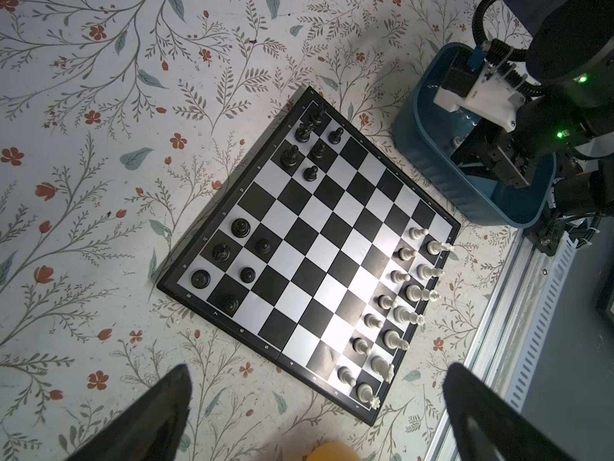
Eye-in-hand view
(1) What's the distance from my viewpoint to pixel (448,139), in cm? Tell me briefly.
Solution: Approximately 40.0 cm.
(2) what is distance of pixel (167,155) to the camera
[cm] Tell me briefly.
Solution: 29.1 cm from the camera.
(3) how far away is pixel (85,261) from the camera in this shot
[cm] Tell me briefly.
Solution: 26.0 cm from the camera.
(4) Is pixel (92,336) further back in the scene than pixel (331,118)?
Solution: No.
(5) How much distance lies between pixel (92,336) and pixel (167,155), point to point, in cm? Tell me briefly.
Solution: Just about 18.3 cm.
